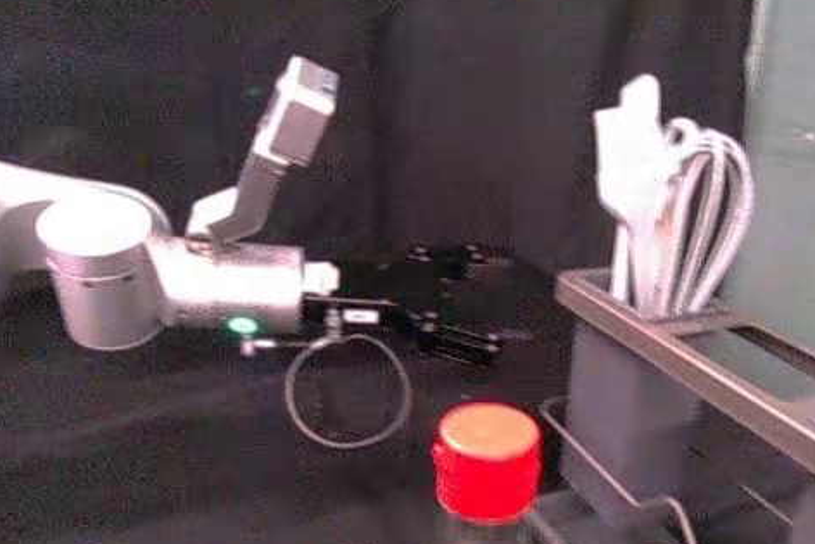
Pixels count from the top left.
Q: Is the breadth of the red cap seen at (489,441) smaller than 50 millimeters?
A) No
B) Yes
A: B) Yes
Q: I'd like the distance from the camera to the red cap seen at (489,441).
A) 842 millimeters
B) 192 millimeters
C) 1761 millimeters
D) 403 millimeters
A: B) 192 millimeters
